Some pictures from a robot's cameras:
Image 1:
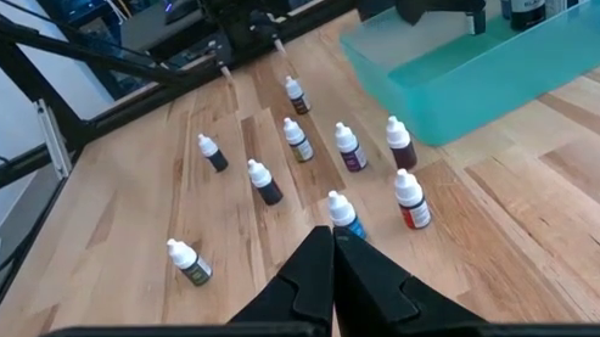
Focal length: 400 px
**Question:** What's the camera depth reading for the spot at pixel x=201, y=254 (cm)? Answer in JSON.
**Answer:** {"answer_cm": 36}

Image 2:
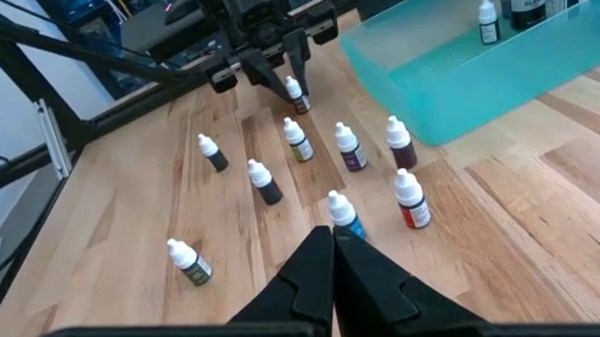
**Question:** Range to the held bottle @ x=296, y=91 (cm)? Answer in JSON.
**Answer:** {"answer_cm": 47}

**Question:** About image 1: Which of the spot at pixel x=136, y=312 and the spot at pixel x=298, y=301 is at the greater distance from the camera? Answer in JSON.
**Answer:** {"answer": "spot at pixel x=136, y=312"}

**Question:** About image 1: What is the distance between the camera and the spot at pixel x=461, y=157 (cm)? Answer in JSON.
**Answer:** {"answer_cm": 32}

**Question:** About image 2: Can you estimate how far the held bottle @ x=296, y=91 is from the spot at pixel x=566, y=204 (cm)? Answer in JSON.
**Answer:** {"answer_cm": 30}

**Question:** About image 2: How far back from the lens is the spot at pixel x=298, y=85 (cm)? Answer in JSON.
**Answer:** {"answer_cm": 47}

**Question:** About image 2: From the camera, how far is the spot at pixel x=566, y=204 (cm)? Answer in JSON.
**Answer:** {"answer_cm": 25}

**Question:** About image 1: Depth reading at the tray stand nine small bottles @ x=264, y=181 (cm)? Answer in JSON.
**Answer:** {"answer_cm": 36}

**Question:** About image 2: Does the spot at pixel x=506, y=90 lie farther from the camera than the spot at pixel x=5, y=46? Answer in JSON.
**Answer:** {"answer": false}

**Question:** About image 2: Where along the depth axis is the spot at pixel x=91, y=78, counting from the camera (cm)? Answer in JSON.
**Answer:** {"answer_cm": 273}

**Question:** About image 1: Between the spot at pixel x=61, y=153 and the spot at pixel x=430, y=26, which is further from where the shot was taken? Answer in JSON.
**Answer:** {"answer": "spot at pixel x=61, y=153"}

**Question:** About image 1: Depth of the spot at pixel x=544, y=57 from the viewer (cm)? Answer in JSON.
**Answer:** {"answer_cm": 31}

